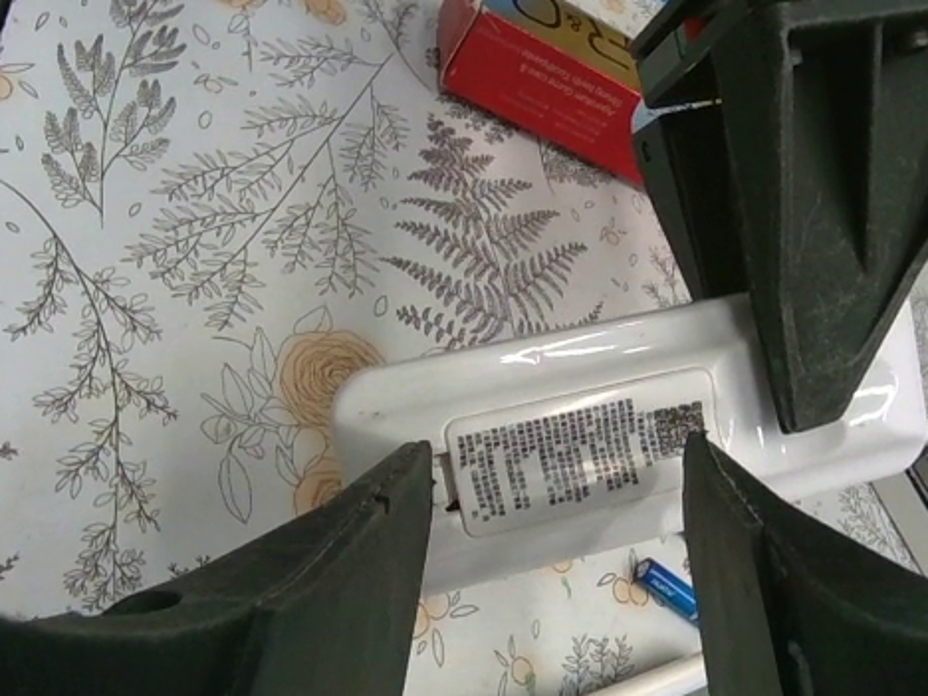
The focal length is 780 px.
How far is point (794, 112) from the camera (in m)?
0.153
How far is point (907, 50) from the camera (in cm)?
15.2
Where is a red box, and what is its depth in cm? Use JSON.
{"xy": [526, 56], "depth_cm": 32.9}
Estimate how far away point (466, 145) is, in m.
0.340
